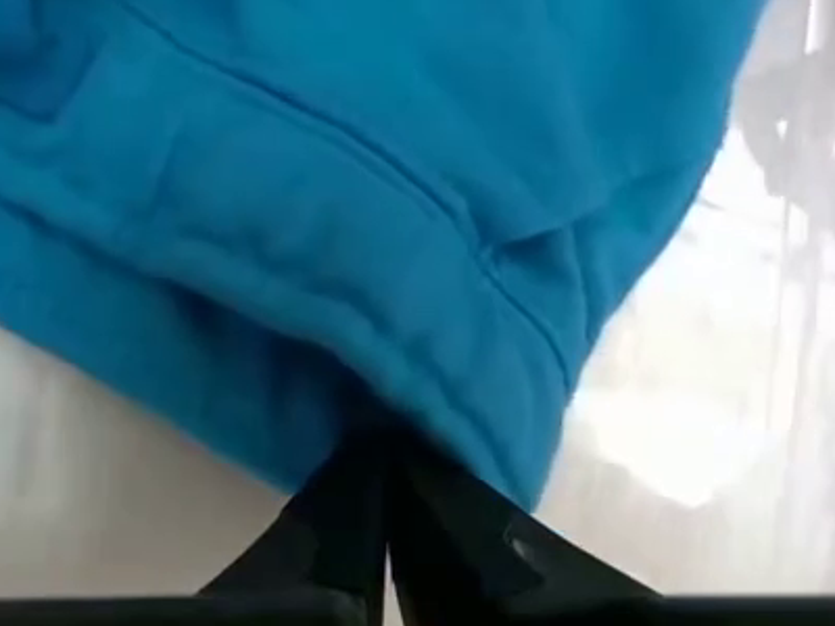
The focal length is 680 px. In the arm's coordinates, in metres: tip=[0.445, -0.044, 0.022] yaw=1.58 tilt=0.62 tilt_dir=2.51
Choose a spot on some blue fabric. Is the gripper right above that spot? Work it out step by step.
Blue fabric: pixel (274, 195)
Where the gripper would land: (322, 457)
Gap right in the image ≈ -0.017 m
Gap up in the image ≈ 0.043 m
Image right, in the arm's axes = (cos(yaw), sin(yaw)) = (cos(1.58), sin(1.58)) = (-0.009, 1.000)
Image up, in the arm's axes = (-sin(yaw), cos(yaw)) = (-1.000, -0.009)
Move = gap right × image right + gap up × image up = -0.017 × (-0.009, 1.000) + 0.043 × (-1.000, -0.009) = (-0.043, -0.017) m
Goal = tip + move = (0.445, -0.044) + (-0.043, -0.017) = (0.402, -0.061) m
Distance to move = √((-0.043)² + (-0.017)²) = 0.046 m
Lined up (within 0.02 m)? 0.046 ≥ 0.02, so no
